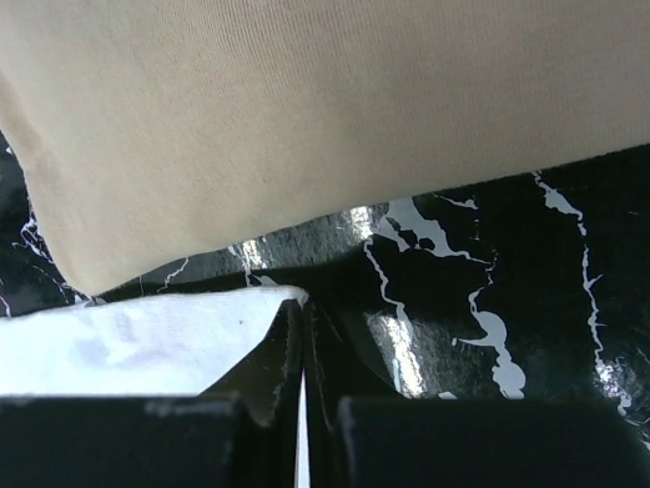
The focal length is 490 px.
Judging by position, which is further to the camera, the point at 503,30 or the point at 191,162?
the point at 191,162

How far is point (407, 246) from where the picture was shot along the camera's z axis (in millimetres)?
137

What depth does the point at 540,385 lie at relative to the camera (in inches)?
5.22

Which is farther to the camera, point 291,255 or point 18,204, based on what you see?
point 18,204

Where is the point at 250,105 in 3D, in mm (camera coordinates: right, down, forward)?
(-16, -29, 102)

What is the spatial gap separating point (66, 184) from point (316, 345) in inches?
4.49

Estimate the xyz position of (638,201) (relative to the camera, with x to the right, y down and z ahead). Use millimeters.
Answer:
(67, -9, 107)

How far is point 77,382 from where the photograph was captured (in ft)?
0.814

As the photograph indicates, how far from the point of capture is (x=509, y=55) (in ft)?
0.277

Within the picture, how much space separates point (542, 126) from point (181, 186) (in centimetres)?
8.3

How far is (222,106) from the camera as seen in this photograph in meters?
0.105

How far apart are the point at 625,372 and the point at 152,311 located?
0.535ft

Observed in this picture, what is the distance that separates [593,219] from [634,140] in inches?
1.14

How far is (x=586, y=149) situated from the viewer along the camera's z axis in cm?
9.0

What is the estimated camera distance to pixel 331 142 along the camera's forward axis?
0.331 feet

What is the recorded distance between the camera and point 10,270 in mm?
251

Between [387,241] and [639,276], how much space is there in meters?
0.060

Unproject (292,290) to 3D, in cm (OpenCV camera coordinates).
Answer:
(-1.1, 1.5, 16.2)

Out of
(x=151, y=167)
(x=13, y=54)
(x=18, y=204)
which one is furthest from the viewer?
(x=18, y=204)

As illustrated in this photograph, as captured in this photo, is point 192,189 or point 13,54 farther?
point 13,54

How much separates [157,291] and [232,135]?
0.110 m

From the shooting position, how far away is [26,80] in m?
0.149

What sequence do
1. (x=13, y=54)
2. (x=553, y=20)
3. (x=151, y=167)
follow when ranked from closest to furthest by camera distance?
1. (x=553, y=20)
2. (x=151, y=167)
3. (x=13, y=54)
